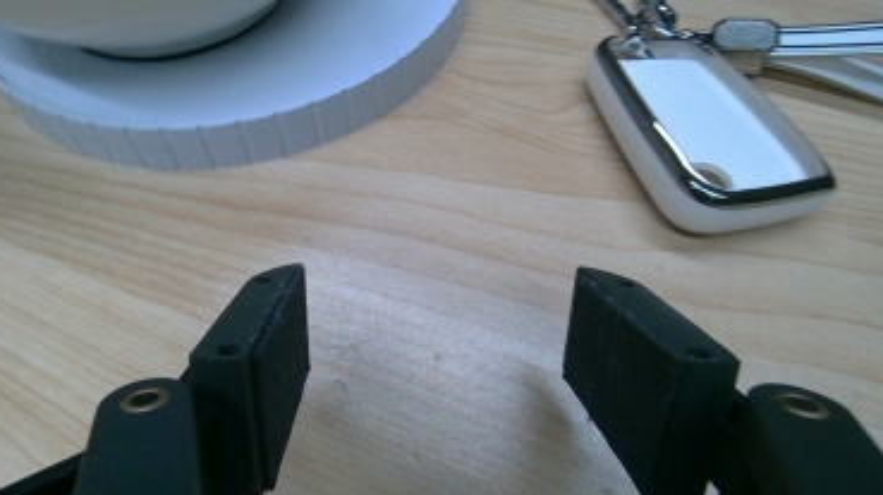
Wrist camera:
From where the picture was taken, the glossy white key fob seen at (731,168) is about 0.125 m away.
